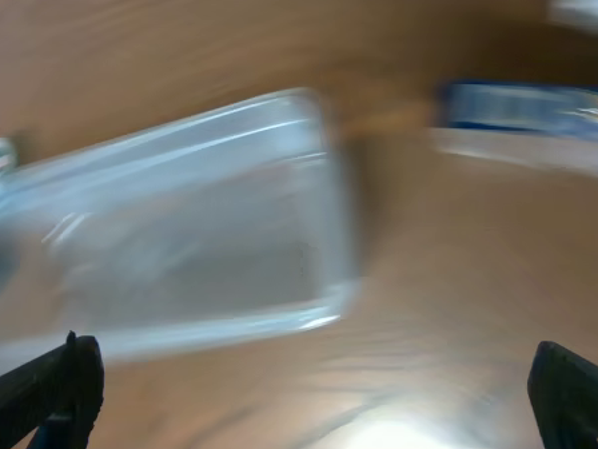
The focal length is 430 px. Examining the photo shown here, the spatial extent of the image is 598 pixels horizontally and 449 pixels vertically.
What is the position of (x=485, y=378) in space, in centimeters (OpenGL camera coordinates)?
(12.2, -10.1, -28.0)

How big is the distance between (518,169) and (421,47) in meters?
0.113

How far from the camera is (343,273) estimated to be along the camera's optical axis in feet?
1.050

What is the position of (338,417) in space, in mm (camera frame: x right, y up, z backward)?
(29, -139, -313)

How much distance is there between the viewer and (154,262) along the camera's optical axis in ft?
1.248

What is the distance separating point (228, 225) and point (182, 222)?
45 mm

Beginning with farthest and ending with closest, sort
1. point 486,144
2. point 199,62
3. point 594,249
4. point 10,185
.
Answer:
point 10,185
point 199,62
point 486,144
point 594,249

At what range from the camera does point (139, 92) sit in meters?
0.402

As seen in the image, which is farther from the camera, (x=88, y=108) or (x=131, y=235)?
(x=88, y=108)

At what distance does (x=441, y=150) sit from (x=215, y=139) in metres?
0.184

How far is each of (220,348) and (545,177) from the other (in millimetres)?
269

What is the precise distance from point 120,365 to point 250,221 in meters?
0.175

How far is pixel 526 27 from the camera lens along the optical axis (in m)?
0.287

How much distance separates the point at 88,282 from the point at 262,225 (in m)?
0.181

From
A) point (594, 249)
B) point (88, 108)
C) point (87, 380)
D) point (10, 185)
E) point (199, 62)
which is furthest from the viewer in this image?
point (10, 185)

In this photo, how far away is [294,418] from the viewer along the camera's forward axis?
0.325 metres

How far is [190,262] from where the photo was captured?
0.367m

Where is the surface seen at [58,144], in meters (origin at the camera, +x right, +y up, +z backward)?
(-0.238, 0.079, -0.433)

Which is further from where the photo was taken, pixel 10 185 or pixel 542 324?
pixel 10 185

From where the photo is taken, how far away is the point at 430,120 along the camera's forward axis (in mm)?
306

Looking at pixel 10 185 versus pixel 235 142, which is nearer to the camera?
pixel 235 142

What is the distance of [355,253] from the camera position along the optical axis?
1.043 feet

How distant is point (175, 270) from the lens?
37.2cm
